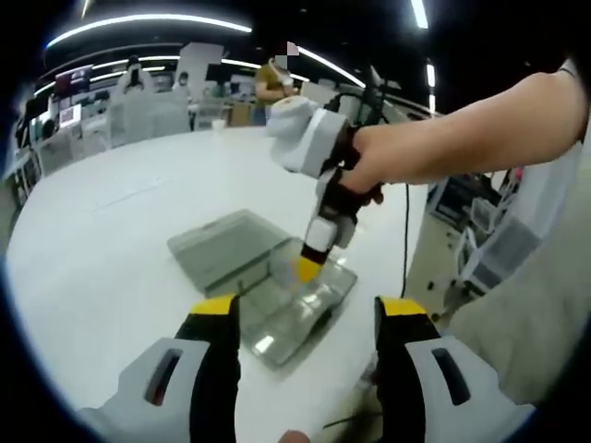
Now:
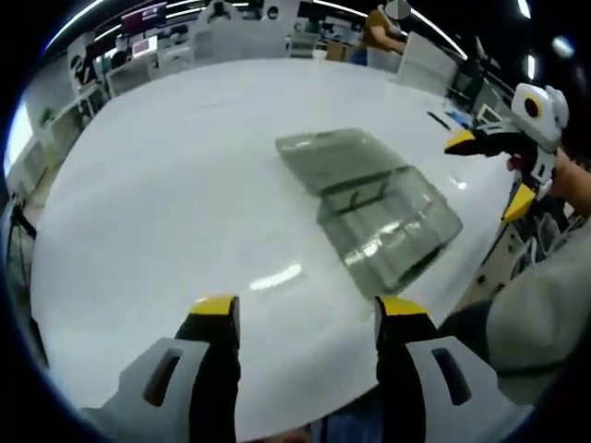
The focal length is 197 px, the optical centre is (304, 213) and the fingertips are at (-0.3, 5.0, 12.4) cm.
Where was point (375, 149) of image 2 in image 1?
[257, 230]
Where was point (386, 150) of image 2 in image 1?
[267, 228]
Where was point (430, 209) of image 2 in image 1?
[321, 272]
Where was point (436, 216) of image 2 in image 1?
[328, 277]
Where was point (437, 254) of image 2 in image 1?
[331, 313]
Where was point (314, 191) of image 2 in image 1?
[201, 288]
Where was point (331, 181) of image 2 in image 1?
[215, 275]
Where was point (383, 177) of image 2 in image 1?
[264, 258]
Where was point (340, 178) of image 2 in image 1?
[224, 270]
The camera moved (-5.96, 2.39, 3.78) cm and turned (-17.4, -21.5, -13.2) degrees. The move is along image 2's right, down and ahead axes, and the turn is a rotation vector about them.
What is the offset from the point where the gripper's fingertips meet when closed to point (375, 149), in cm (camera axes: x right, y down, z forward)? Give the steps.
Same point in image 1: (257, 230)
Lens distortion: too large to triangulate
Depth ≈ 29.6 cm
Right of the camera ≈ 11.6 cm
Down from the camera ≈ -10.5 cm
Offset = (right, down, depth) - fingertips = (11.6, -10.5, 29.6) - (-0.3, 5.0, 12.4) = (11.9, -15.5, 17.2) cm
Between the fingers? no
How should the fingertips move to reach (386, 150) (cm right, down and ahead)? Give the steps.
Same point in image 1: (267, 228)
Lens distortion: too large to triangulate
Depth ≈ 28.4 cm
Right of the camera ≈ 13.1 cm
Down from the camera ≈ -10.1 cm
Offset = (right, down, depth) - fingertips = (13.1, -10.1, 28.4) - (-0.3, 5.0, 12.4) = (13.4, -15.1, 16.0) cm
Between the fingers? no
